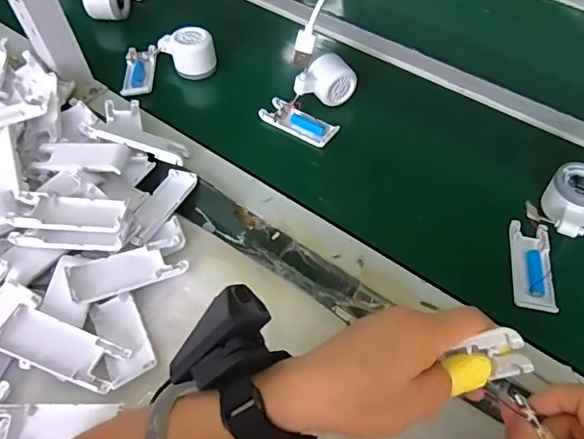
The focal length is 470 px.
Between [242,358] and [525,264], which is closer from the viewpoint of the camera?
[242,358]

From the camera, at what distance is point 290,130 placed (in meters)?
0.613

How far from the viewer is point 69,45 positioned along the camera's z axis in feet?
2.007

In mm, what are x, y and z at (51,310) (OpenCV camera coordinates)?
(-212, 79, 440)

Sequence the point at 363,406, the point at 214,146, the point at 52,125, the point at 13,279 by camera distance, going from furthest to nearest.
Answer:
1. the point at 214,146
2. the point at 52,125
3. the point at 13,279
4. the point at 363,406

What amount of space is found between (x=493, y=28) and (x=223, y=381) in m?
0.753

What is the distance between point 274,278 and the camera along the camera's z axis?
470 millimetres

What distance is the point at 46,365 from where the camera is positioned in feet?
1.392

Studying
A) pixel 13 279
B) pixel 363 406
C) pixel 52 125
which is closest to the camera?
pixel 363 406

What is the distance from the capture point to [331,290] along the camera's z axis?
0.475 meters

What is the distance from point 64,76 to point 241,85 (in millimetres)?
245

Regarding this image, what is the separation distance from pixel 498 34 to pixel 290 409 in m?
0.749

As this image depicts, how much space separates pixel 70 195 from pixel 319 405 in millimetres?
370

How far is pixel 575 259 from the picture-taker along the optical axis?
499mm

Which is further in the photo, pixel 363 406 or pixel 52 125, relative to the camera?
pixel 52 125

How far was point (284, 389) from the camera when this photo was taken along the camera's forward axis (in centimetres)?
27.2

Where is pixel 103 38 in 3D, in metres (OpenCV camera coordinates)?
(-0.310, -0.299, 0.788)

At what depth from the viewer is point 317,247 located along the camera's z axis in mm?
503

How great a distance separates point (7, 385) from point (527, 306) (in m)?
0.474

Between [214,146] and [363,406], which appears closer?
[363,406]

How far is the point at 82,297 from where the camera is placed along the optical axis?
1.461 ft

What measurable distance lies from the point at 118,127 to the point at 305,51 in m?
0.332

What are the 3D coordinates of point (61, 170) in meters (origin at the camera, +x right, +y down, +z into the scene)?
(-0.248, -0.054, 0.528)
